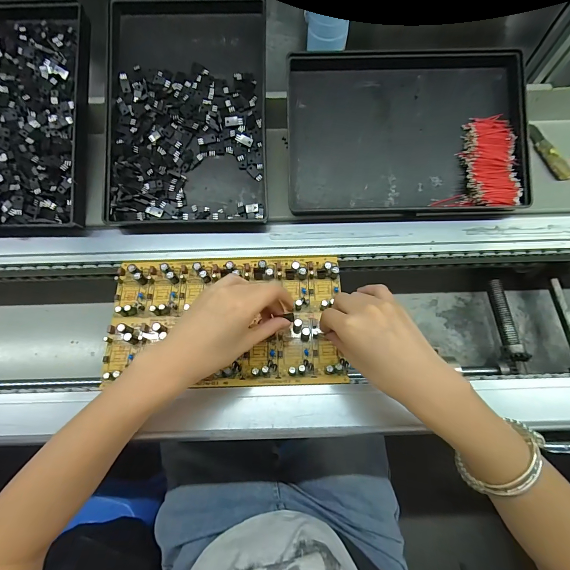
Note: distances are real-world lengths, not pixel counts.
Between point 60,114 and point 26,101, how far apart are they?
0.039 meters

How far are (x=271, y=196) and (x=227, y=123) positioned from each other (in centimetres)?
10.5

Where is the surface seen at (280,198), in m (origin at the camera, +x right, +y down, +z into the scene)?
(-0.006, -0.112, 0.403)

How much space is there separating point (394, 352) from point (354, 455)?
28.6cm

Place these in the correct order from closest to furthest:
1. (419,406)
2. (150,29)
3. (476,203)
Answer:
(419,406) → (476,203) → (150,29)

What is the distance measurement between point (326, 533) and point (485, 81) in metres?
0.602

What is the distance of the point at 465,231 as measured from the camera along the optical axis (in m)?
0.382

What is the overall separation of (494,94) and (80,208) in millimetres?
543

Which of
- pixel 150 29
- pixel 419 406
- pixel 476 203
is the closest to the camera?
pixel 419 406

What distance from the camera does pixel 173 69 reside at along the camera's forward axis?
401 mm

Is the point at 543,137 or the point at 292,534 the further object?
the point at 543,137

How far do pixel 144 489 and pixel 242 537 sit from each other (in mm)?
311

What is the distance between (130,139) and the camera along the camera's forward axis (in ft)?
1.272

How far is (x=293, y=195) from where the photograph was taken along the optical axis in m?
0.394

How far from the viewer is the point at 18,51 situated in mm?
388

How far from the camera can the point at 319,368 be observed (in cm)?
33.5

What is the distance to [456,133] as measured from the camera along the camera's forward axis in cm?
39.5

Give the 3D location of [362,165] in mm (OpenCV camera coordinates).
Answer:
(99, -152, 396)

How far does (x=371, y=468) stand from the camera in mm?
451

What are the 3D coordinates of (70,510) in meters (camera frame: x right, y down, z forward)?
(-0.181, 0.190, 0.262)

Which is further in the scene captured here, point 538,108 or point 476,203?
point 538,108

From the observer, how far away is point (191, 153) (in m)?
0.390

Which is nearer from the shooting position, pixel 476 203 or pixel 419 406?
pixel 419 406
